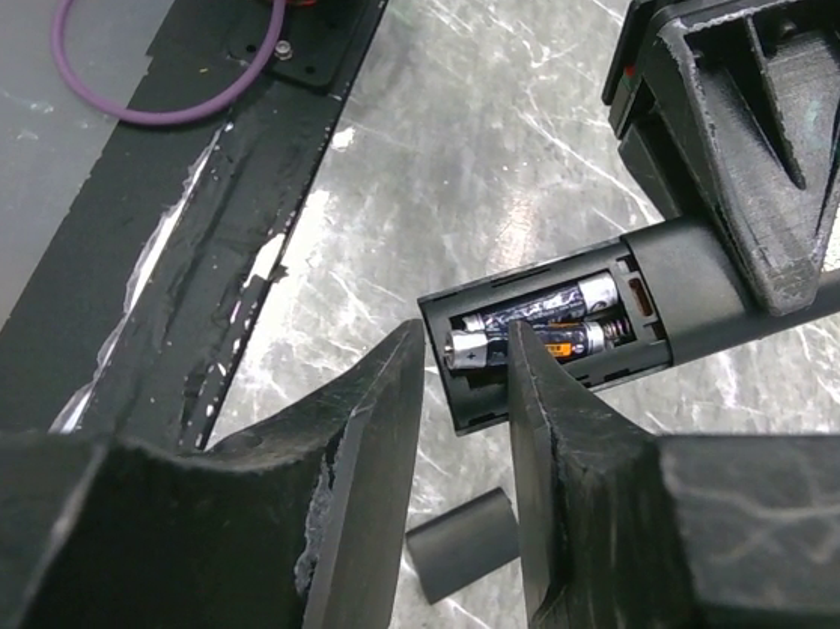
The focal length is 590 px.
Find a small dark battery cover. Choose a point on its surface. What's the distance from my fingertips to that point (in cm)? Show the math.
Where the fingertips would meet: at (462, 338), depth ~ 14.9 cm
Small dark battery cover: at (467, 542), depth ~ 33.1 cm
Ahead = object depth - fingertip depth = 33.1 - 14.9 = 18.2 cm
Right of the fingertips ~ -0.4 cm
Down from the fingertips ~ 13.7 cm
Total distance = sqrt(ahead**2 + right**2 + down**2) = sqrt(18.2**2 + (-0.4)**2 + 13.7**2) = 22.8 cm
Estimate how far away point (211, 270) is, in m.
0.348
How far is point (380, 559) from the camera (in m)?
0.092
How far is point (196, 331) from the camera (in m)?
0.336
